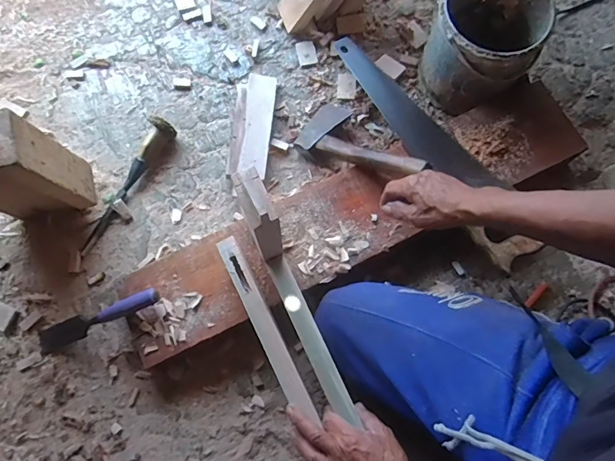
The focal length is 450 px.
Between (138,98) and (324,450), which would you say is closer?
(324,450)

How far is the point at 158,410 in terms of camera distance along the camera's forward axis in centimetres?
73.3

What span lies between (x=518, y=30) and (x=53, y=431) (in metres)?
1.041

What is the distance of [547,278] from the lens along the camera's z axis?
0.797 m

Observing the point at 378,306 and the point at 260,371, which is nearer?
the point at 378,306

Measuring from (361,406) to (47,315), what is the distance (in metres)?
0.535

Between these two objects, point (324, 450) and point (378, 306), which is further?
point (378, 306)

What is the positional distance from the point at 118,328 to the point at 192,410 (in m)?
0.184

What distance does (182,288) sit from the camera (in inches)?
28.32

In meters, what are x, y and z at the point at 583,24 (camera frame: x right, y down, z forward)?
(0.556, -0.416, 0.909)

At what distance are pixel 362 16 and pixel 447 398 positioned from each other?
74.2 cm

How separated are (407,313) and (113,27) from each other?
80.4 centimetres

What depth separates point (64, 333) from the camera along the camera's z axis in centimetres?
75.4

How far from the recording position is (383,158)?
71.1 cm

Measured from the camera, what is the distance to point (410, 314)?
23.96 inches

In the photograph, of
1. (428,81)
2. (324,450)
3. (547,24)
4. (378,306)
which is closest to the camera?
(324,450)

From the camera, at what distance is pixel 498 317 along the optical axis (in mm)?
553

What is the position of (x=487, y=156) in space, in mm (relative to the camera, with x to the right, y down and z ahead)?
(308, -126, 768)

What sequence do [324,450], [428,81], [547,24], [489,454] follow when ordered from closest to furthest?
[489,454]
[324,450]
[547,24]
[428,81]

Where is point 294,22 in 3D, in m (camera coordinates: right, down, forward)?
(-0.026, -0.407, 0.883)

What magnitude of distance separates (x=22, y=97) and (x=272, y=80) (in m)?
0.479

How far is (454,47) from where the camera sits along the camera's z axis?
28.00 inches

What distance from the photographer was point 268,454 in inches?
28.73
